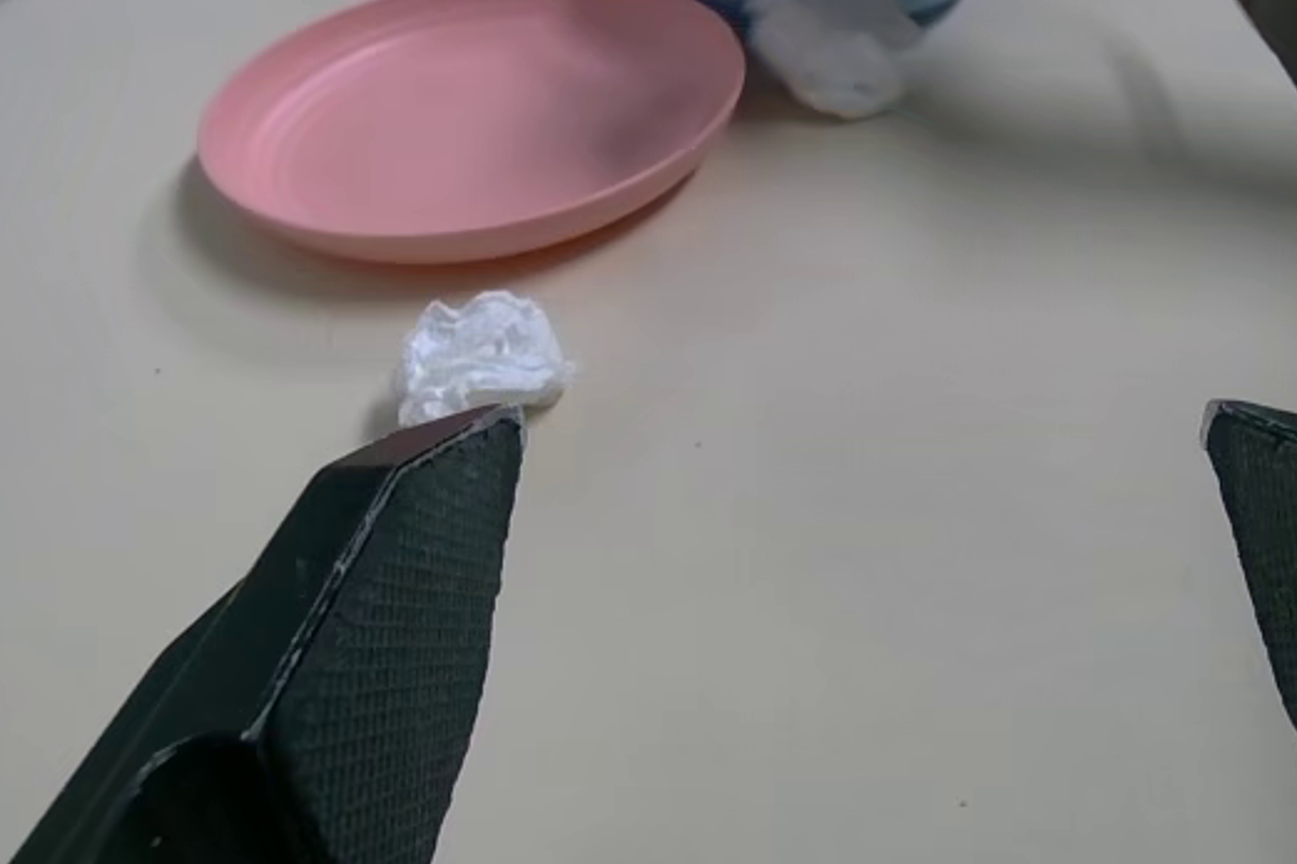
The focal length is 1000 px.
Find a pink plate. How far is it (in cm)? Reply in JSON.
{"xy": [471, 118], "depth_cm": 38.2}
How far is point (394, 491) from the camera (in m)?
0.073
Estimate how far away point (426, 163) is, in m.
0.359
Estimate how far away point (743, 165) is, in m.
0.363
